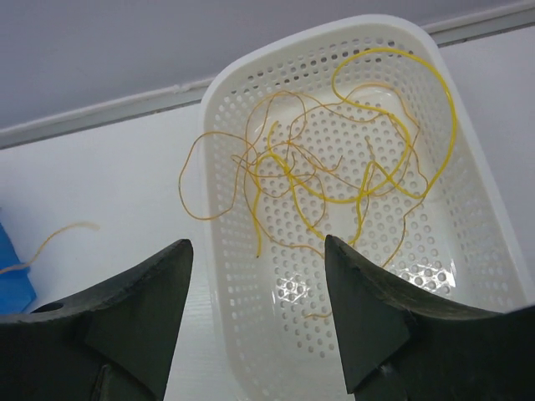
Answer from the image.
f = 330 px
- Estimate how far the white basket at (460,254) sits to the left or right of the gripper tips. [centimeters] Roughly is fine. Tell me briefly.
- About 18 cm to the right, I think.
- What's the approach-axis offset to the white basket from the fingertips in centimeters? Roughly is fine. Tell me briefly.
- Something like 8 cm.
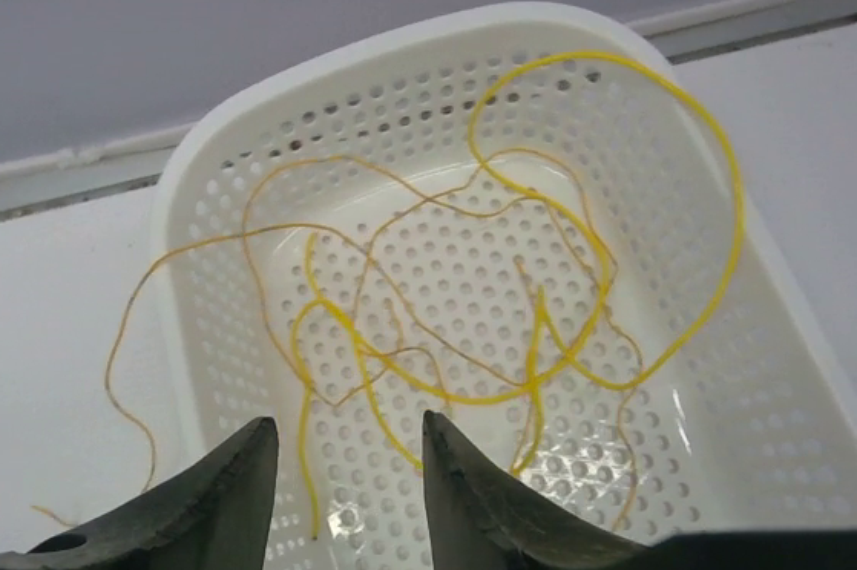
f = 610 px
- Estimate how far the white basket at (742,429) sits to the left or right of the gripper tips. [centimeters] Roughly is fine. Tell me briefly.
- About 17 cm to the right, I think.
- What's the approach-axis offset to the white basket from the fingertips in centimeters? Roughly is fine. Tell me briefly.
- Something like 6 cm.
